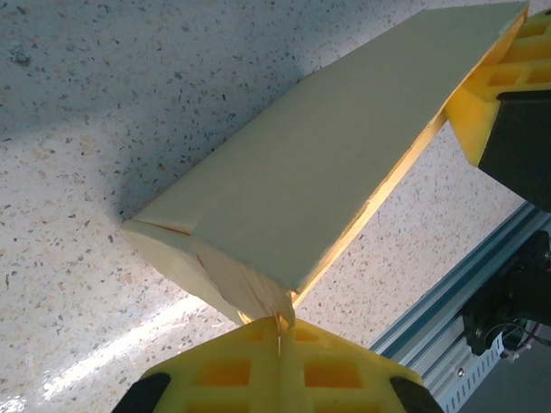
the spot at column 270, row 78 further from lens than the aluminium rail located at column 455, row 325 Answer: nope
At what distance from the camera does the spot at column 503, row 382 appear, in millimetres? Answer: approximately 460 millimetres
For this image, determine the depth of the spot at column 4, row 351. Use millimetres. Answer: approximately 166 millimetres
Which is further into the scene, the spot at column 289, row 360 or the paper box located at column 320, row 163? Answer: the paper box located at column 320, row 163
